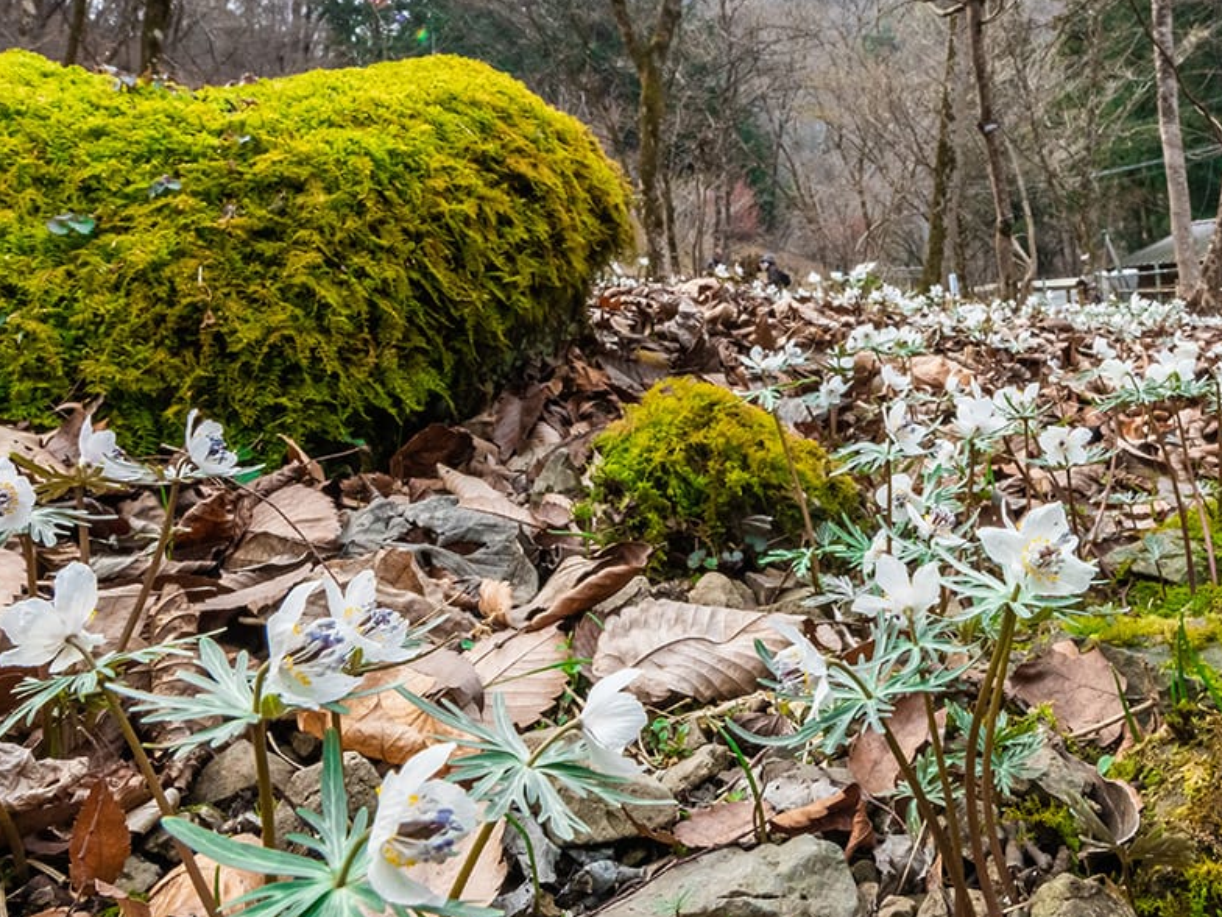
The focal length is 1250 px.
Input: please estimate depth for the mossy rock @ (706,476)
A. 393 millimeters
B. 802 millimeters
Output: A. 393 millimeters
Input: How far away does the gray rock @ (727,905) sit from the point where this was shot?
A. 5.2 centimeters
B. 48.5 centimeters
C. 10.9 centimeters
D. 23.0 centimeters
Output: D. 23.0 centimeters
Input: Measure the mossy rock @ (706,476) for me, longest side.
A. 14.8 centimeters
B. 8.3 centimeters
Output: B. 8.3 centimeters
